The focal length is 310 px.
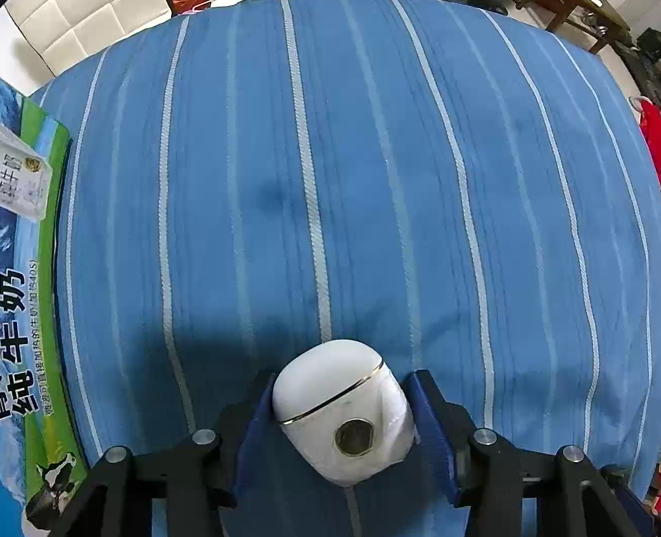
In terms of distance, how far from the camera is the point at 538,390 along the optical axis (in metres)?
0.11

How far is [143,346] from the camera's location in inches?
4.58

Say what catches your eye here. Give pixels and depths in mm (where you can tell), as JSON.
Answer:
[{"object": "white tufted headboard", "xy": [81, 14]}, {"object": "small white rounded plastic case", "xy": [341, 408], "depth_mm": 94}]

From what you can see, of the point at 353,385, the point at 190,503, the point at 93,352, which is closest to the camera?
the point at 190,503

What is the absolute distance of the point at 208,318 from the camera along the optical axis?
0.387ft

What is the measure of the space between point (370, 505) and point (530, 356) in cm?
9.8

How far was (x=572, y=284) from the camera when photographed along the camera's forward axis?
0.12 m

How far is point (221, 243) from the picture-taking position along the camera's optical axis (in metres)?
0.12

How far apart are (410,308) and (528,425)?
0.275ft

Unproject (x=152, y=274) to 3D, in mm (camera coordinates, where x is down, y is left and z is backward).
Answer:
(1, 77, -120)

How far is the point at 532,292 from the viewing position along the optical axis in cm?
11.8

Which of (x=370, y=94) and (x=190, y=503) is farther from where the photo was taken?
(x=370, y=94)

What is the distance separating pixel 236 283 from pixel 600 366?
186 millimetres

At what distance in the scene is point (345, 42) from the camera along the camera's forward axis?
0.13m

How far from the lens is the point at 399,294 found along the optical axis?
0.12 m

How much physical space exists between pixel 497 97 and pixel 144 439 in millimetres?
244

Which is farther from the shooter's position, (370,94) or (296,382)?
(370,94)

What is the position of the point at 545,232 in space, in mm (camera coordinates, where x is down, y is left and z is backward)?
(-19, -101, -121)
